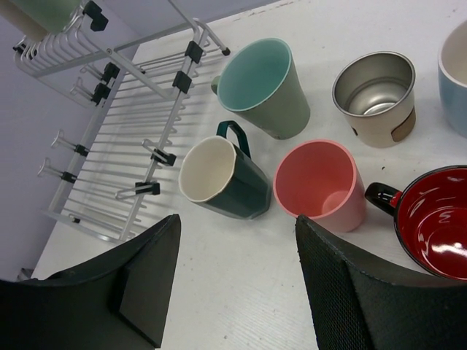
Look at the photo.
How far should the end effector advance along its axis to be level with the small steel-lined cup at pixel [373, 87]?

21.7 centimeters more.

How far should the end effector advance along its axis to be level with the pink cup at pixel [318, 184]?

12.4 centimeters more.

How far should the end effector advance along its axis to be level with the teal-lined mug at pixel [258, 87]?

28.6 centimeters more.

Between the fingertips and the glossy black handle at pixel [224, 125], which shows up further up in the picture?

The glossy black handle at pixel [224, 125] is further up in the picture.

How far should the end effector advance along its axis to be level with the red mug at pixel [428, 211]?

5.4 centimeters more.

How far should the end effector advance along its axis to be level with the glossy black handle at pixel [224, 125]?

20.2 centimeters more.

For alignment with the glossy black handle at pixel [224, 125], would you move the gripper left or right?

Confirmed: left.

